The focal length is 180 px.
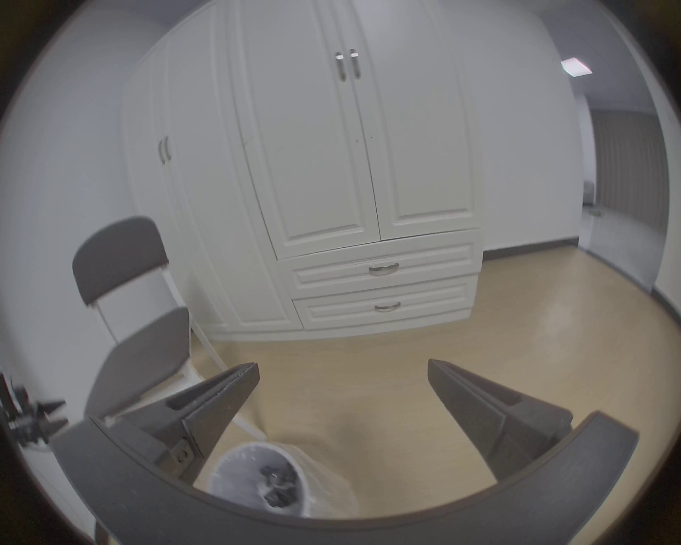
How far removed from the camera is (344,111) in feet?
1.482

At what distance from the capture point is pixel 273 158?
53.0cm

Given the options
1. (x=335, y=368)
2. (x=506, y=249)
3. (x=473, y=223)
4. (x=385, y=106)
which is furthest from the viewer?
(x=506, y=249)

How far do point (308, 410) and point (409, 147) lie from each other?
0.945m

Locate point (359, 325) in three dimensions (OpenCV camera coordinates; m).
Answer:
(0.085, 0.242, 0.827)

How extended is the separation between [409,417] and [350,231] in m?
0.643

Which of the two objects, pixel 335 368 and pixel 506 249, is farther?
pixel 506 249

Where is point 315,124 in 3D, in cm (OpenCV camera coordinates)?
(-8.2, -46.4, 47.5)

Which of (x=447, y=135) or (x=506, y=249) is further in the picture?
(x=506, y=249)

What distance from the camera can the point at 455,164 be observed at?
0.489 meters

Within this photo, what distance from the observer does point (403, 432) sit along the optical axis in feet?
1.412

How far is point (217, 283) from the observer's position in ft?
2.562

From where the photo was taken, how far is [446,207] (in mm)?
556

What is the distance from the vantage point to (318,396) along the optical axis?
23.85 inches

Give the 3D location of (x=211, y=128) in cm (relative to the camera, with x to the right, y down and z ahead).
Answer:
(-47.8, -53.1, 47.5)

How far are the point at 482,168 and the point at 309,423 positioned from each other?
3.435 ft

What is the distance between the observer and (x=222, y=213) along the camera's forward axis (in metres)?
0.626

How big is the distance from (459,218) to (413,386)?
0.614 m

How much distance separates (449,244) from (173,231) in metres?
1.197

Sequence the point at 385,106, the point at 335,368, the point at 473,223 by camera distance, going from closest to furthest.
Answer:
1. the point at 385,106
2. the point at 473,223
3. the point at 335,368

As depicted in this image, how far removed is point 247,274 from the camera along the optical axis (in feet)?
2.429

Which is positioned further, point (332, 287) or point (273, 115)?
point (332, 287)

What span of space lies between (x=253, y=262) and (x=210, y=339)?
0.734 m
